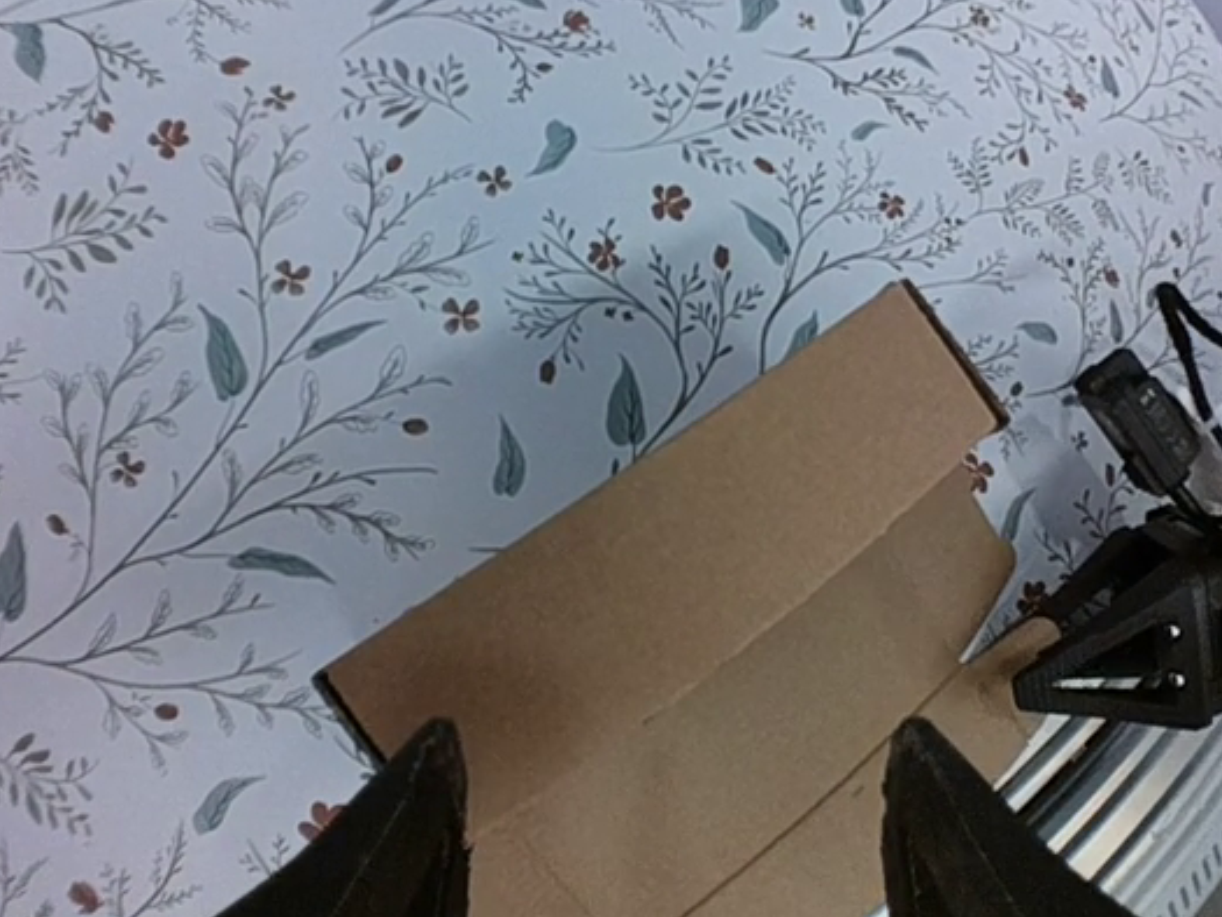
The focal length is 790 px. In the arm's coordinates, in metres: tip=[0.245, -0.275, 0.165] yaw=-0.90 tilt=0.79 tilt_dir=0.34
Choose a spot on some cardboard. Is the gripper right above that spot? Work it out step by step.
Cardboard: pixel (673, 678)
Where the gripper would land: (574, 699)
Gap right in the picture ≈ 0.022 m
Gap up in the picture ≈ 0.004 m
Picture right, in the arm's axes = (cos(yaw), sin(yaw)) = (cos(-0.90), sin(-0.90)) = (0.622, -0.783)
Picture up, in the arm's axes = (-sin(yaw), cos(yaw)) = (0.783, 0.622)
Move = gap right * picture right + gap up * picture up = 0.022 * (0.622, -0.783) + 0.004 * (0.783, 0.622) = (0.017, -0.015) m
Target = tip + move = (0.245, -0.275) + (0.017, -0.015) = (0.262, -0.290) m
Length of the move = sqrt(0.017^2 + (-0.015)^2) = 0.023 m
Lined up (within 0.02 m)? 0.023 >= 0.02, so no
